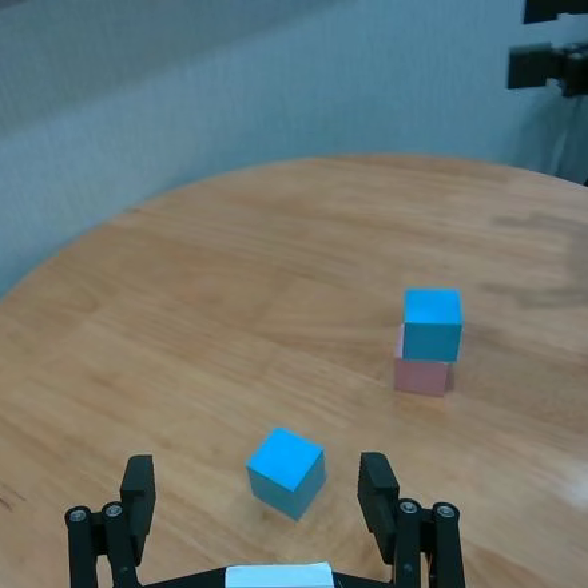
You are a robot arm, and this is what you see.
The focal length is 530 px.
Compute the depth of the blue block at (287, 467) in camera coordinates.
1) 0.27m
2) 0.49m
3) 0.15m
1) 0.27m
Before I do anything, I need to know how wide the blue block at (287, 467) is.
1) 0.02m
2) 0.04m
2) 0.04m
